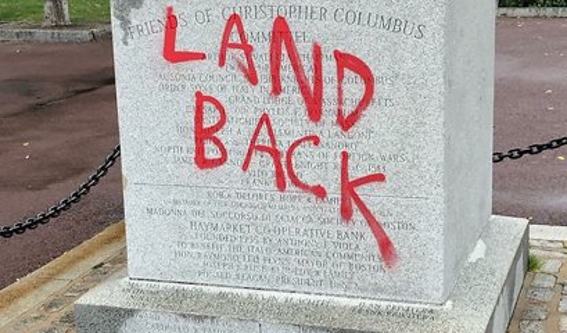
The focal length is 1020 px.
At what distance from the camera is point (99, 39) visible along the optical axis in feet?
65.4

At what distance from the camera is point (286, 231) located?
4922 millimetres

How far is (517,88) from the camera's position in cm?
1334

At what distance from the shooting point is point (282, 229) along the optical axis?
4926 millimetres

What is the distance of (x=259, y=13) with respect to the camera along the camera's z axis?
15.5 feet

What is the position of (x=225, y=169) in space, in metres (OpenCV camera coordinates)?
(-0.28, 0.02, 4.97)

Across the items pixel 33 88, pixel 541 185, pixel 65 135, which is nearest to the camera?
pixel 541 185

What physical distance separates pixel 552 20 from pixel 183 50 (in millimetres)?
18926

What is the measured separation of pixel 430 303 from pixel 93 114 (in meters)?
8.04

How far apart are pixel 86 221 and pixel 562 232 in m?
3.47

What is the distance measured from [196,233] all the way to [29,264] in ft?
6.86

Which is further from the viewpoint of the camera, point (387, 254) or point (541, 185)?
point (541, 185)

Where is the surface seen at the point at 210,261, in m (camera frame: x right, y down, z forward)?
(-0.37, 0.47, 5.09)

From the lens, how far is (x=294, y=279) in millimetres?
4952

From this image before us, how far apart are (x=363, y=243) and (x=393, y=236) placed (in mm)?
144

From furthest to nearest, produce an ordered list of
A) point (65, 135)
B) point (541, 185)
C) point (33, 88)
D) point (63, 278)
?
1. point (33, 88)
2. point (65, 135)
3. point (541, 185)
4. point (63, 278)

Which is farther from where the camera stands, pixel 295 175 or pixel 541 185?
pixel 541 185

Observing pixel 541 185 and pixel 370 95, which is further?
pixel 541 185

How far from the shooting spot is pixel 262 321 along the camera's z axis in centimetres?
482

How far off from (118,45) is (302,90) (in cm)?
97

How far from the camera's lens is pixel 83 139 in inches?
421

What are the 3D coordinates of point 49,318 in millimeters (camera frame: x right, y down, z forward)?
(-1289, 835, 5637)

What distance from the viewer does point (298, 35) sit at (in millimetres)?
4676
